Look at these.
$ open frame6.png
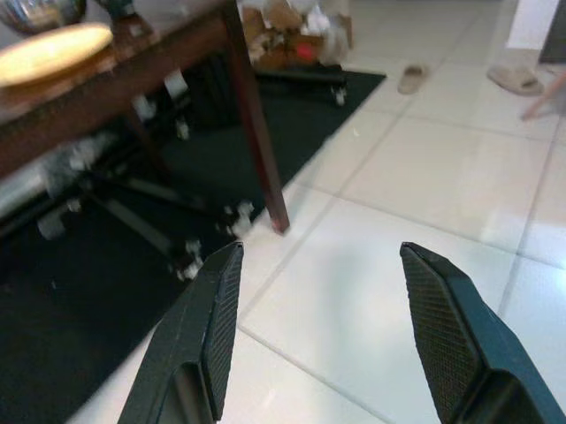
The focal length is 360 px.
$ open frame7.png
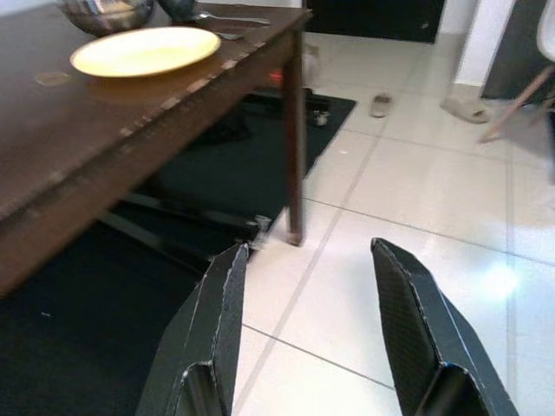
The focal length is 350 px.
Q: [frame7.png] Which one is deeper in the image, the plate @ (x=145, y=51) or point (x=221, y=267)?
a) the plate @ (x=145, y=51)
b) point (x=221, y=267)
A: a
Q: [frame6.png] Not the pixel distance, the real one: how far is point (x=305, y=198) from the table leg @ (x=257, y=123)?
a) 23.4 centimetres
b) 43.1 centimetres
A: b
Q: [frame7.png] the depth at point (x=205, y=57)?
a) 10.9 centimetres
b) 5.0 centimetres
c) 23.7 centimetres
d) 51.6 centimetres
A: d
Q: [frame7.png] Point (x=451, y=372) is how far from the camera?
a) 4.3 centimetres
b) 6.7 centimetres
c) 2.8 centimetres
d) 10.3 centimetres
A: b
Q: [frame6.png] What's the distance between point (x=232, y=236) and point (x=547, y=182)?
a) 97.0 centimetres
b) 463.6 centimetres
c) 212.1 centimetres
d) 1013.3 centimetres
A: a
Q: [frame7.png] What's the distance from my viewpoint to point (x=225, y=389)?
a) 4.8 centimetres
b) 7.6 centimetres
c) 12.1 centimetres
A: b
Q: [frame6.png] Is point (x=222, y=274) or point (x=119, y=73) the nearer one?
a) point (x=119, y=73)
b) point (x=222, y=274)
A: b
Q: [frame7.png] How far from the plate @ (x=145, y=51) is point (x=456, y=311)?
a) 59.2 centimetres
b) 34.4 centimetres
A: a
